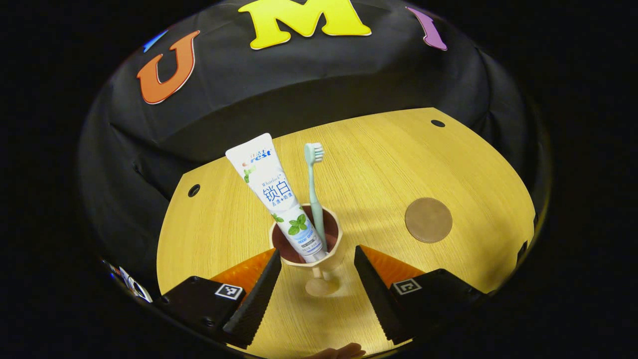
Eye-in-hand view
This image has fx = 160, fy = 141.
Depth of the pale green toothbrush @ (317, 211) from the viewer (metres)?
The camera is 0.152 metres from the pale green toothbrush @ (317, 211).

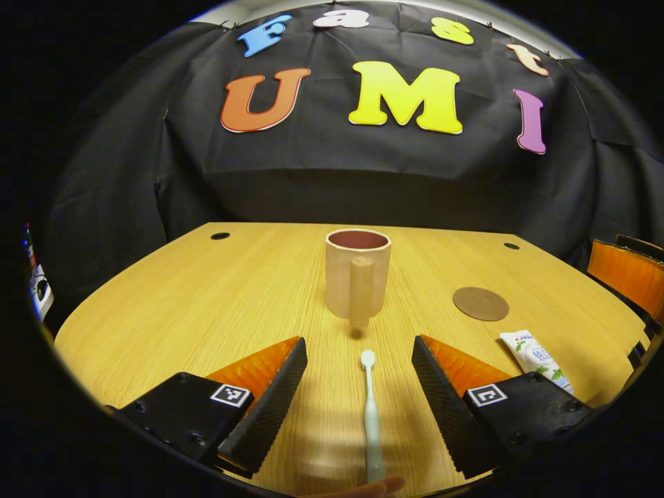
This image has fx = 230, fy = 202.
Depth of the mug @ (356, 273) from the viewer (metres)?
The camera is 0.189 metres from the mug @ (356, 273).

